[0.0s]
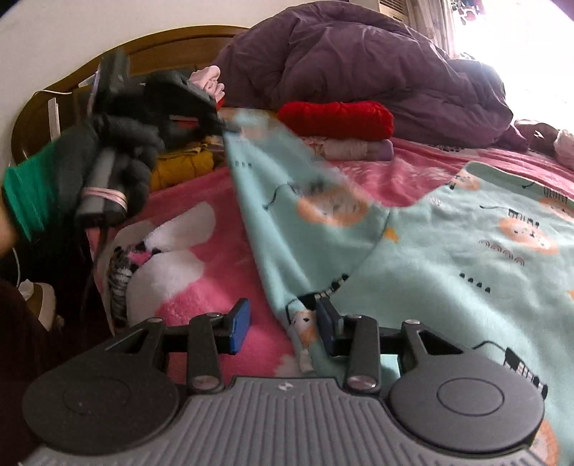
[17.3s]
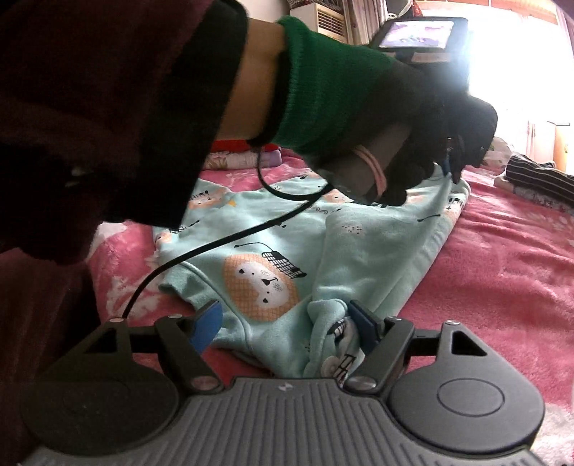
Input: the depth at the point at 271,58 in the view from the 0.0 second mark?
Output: about 67.8 centimeters
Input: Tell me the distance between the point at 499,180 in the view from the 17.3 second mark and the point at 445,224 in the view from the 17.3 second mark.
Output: about 27.1 centimeters
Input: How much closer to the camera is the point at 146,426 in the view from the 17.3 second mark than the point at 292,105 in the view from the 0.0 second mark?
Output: 39.5 centimeters
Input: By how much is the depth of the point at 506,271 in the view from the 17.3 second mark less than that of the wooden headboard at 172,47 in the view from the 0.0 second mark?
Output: 77.8 centimeters
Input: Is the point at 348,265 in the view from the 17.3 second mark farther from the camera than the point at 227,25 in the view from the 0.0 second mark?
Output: no
